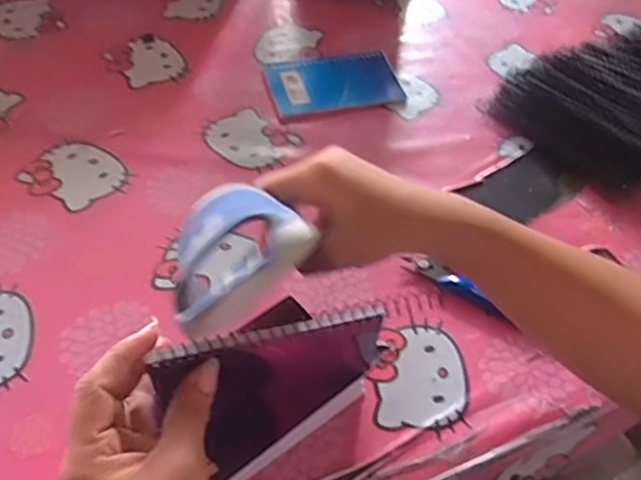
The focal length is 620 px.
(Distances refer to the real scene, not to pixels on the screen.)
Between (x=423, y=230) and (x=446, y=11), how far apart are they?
0.475 m

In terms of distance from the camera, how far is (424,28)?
0.716 meters

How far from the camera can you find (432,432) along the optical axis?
408 millimetres

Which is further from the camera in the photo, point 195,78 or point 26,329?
point 195,78

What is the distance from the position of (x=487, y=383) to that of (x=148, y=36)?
498 mm

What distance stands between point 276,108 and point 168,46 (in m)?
0.150

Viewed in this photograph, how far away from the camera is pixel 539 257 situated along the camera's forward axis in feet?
1.186

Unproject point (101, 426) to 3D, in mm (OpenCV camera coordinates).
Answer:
(-104, 89, 295)

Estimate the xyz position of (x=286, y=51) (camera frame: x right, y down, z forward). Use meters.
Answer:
(-0.036, -0.202, 0.665)

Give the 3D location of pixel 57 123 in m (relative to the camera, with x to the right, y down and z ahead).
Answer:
(-0.243, -0.108, 0.573)

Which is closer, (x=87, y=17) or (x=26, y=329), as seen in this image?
(x=26, y=329)

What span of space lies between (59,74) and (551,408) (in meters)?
0.543

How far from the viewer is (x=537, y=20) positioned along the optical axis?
0.740 meters

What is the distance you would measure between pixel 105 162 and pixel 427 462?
1.202 ft

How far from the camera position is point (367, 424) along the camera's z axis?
0.409 m

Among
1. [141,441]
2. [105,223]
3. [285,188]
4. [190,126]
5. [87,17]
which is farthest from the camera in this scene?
[87,17]

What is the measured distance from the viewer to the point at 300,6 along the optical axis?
72.0 centimetres

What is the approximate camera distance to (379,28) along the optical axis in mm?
711

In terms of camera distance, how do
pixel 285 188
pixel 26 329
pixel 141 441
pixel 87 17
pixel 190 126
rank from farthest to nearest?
1. pixel 87 17
2. pixel 190 126
3. pixel 26 329
4. pixel 285 188
5. pixel 141 441

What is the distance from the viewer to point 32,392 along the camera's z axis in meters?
0.411

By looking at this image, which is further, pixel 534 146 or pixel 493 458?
pixel 534 146

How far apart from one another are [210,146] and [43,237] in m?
0.164

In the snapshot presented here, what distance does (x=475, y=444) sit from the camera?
40.3 centimetres
